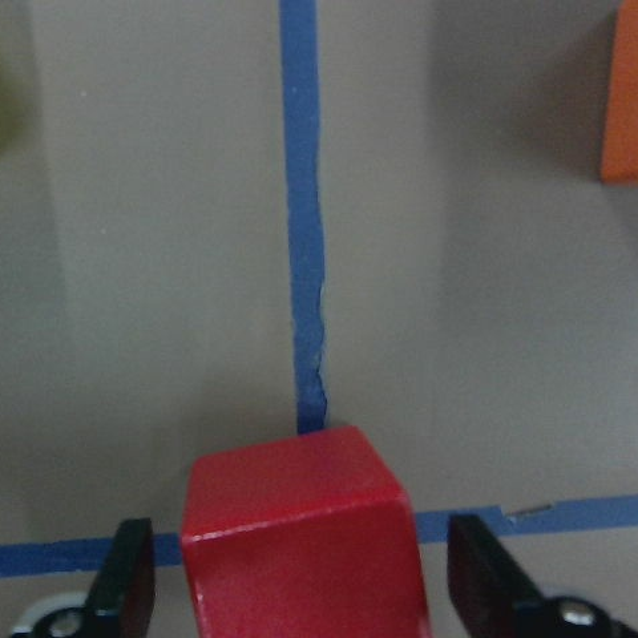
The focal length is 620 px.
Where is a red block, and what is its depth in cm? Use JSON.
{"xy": [301, 537], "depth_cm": 13.1}
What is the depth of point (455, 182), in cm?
17.1
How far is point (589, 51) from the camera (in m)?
0.167
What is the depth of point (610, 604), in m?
0.188
